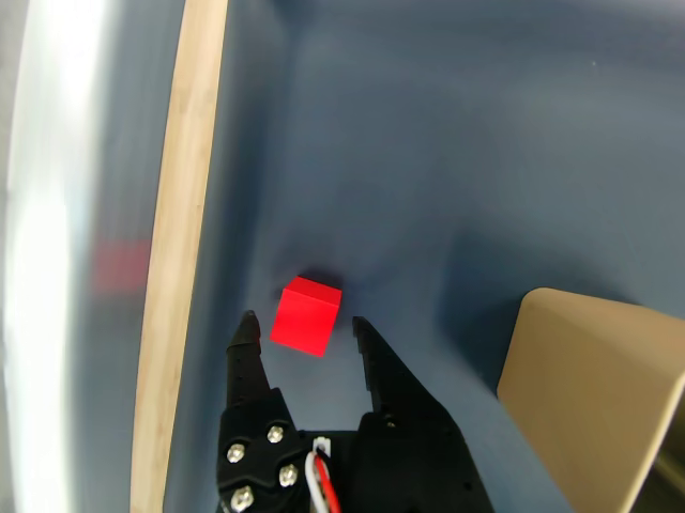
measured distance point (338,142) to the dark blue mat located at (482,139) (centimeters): 7.5
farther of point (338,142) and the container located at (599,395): point (338,142)
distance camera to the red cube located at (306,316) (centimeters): 13.2
